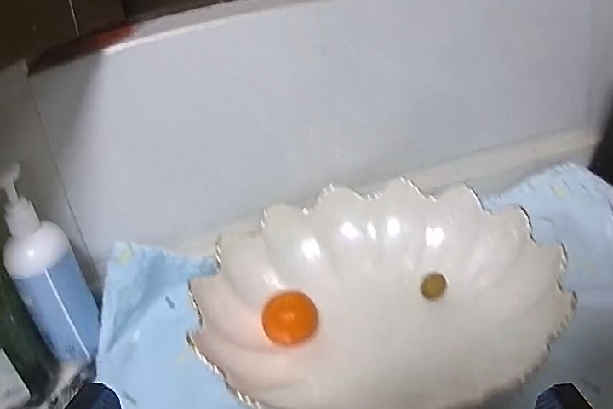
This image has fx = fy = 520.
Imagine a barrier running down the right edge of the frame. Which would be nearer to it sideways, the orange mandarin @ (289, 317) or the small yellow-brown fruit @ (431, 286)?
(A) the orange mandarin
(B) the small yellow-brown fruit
B
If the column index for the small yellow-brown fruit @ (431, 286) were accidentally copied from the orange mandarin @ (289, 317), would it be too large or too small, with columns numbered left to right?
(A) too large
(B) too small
B
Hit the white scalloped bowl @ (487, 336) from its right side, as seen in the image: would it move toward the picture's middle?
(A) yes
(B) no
A
